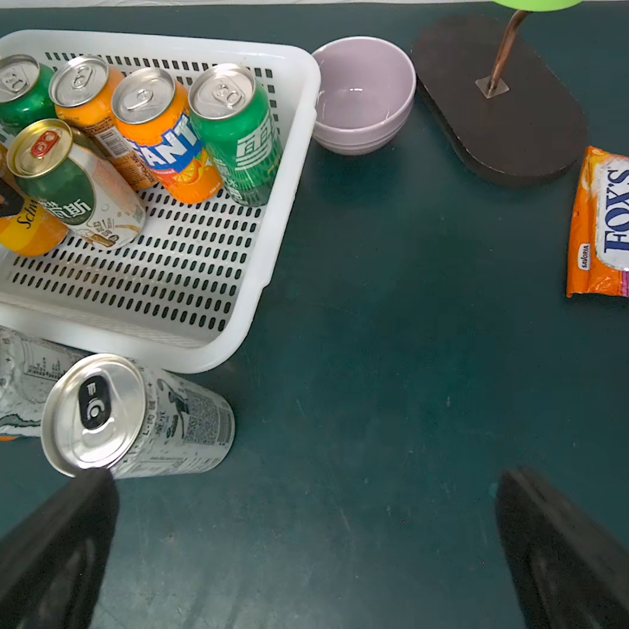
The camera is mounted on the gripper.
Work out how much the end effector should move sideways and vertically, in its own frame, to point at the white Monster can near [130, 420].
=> Left 0.083 m, down 0.062 m
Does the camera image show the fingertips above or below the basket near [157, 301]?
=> Below
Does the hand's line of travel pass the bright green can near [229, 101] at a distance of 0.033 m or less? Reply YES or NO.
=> NO
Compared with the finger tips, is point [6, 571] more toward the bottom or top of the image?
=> Bottom
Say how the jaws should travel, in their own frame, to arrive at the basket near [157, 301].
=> Left 0.135 m, down 0.110 m, forward 0.262 m
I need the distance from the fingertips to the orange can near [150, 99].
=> 0.313 m
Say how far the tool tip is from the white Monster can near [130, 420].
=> 0.131 m
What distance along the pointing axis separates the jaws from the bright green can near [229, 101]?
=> 0.271 m
